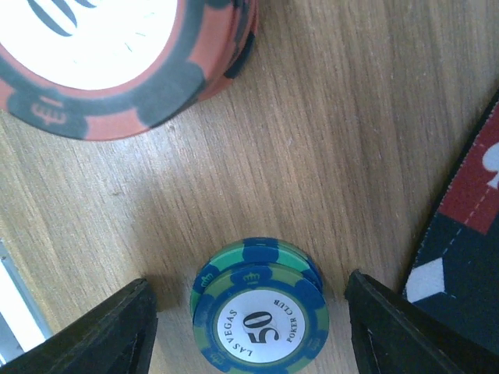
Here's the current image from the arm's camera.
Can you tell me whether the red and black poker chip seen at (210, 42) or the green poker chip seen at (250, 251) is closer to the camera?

The red and black poker chip is closer to the camera.

